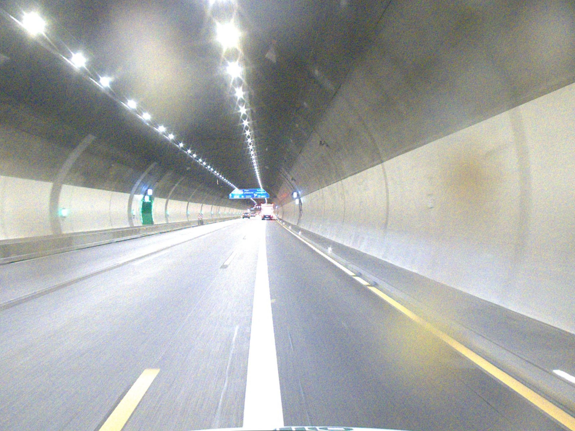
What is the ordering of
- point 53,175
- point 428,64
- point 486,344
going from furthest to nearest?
point 53,175
point 428,64
point 486,344

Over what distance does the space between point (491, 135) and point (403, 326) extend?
405 centimetres

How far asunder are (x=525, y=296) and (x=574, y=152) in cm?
214

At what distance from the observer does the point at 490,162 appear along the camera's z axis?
1048 centimetres

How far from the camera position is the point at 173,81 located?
3086 cm

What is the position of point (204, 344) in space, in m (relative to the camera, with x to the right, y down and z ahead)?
(-0.96, 1.42, 6.70)

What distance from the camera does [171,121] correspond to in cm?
4246

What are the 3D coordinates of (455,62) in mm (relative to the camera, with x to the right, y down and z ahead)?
(3007, -2613, 10431)

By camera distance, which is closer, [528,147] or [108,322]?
[108,322]

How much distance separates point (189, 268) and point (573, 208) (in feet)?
33.9

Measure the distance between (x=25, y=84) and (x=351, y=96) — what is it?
1384 centimetres

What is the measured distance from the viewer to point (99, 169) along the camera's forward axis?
41.3m

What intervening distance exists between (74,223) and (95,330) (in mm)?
33405

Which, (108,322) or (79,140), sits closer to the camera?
(108,322)

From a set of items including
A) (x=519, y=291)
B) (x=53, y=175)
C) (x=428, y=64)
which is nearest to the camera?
(x=519, y=291)

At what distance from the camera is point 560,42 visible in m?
7.36

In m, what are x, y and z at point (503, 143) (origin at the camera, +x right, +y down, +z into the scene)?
(3.63, -1.16, 9.82)

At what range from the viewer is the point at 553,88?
25.7ft

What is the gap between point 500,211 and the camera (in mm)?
10132

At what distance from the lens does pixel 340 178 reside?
29151 millimetres

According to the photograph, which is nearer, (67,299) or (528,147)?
(528,147)

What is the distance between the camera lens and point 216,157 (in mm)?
71387

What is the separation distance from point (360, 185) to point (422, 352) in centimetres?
1765
